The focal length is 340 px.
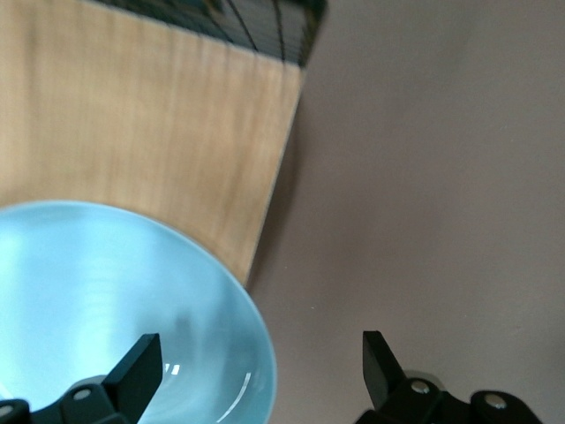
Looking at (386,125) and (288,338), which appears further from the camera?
(288,338)

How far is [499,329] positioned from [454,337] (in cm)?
4.9

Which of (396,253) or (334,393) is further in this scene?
(334,393)

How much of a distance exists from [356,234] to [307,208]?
56mm

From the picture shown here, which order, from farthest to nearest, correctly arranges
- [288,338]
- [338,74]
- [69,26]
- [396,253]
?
[288,338]
[396,253]
[338,74]
[69,26]

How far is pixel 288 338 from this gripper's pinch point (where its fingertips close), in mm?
229

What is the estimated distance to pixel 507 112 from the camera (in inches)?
11.92

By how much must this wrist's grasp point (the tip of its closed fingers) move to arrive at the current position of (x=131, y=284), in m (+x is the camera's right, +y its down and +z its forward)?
(-0.066, -0.024, 0.007)

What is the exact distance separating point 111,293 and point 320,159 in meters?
0.21

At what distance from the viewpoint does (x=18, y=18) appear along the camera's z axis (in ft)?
0.46

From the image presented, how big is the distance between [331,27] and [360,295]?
25.8 centimetres

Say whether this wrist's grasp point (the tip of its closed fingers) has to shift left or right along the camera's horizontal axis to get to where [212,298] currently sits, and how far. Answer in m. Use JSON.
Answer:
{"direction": "left", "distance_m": 0.025}

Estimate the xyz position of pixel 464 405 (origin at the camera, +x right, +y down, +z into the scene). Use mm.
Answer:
(55, 58, 102)

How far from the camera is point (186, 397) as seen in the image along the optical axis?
7.36 inches

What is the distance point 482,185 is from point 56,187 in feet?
1.11

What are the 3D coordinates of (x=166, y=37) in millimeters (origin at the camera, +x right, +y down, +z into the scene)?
(-50, -74, 143)

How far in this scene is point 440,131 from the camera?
1.014ft

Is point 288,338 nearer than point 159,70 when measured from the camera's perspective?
No

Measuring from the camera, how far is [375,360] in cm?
12.4

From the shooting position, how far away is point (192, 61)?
145 mm

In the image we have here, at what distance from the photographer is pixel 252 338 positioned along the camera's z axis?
0.581 ft

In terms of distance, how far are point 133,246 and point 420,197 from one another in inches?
10.36

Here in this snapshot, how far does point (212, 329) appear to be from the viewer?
17.7cm

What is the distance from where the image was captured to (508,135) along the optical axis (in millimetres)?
309

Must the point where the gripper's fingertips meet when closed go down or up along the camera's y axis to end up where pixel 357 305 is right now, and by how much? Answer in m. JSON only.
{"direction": "down", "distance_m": 0.038}

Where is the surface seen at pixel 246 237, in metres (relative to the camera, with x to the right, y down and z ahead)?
(-0.019, 0.012, 0.169)

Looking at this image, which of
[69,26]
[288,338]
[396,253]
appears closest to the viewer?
[69,26]
